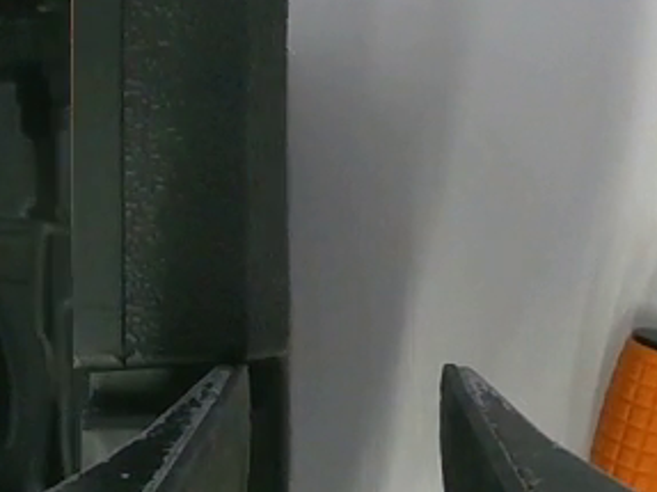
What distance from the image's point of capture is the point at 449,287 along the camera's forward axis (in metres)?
0.293

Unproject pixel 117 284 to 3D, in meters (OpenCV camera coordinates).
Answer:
(-0.035, 0.006, 0.154)

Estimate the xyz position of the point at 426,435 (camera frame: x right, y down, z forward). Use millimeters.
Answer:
(34, 63, 298)

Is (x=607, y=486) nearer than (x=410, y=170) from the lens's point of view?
Yes

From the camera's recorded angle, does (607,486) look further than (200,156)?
No

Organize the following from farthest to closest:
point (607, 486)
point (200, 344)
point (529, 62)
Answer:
point (529, 62) → point (200, 344) → point (607, 486)

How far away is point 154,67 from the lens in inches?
6.32

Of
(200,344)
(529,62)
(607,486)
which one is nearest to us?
(607,486)

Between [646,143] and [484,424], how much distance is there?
0.181 meters

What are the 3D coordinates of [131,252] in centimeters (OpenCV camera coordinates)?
(-3.3, 0.1, 15.4)

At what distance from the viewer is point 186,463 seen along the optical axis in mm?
99

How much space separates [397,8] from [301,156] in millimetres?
59

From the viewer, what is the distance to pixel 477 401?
0.395 ft

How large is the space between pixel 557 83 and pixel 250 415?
0.170 meters

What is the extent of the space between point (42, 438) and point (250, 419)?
0.209m

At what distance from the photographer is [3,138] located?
331 millimetres

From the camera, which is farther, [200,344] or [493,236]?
[493,236]

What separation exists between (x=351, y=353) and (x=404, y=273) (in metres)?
0.034

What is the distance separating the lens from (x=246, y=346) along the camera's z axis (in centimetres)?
15.1

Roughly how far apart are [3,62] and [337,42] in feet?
0.410

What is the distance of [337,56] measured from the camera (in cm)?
30.7

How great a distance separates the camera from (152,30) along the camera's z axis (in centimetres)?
16.2

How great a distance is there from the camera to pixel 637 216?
0.877ft
